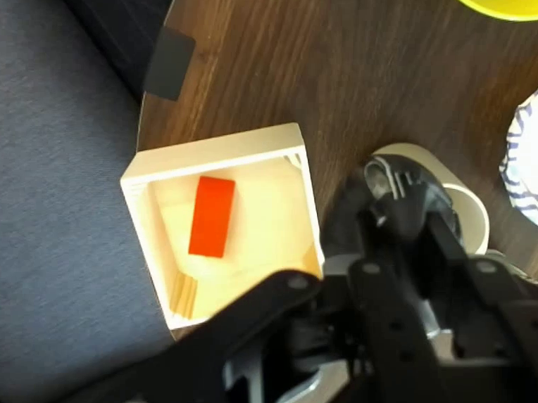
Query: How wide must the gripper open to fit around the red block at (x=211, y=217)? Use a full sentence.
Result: To fit around the red block at (x=211, y=217), the fingers should spread 3.0 cm.
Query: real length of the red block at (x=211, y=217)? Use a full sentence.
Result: Based on the photo, the length of the red block at (x=211, y=217) is estimated at 6.5 cm.
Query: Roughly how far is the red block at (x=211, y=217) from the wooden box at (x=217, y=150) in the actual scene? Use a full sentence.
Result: A string stretched from the red block at (x=211, y=217) to the wooden box at (x=217, y=150) would measure 6.0 cm.
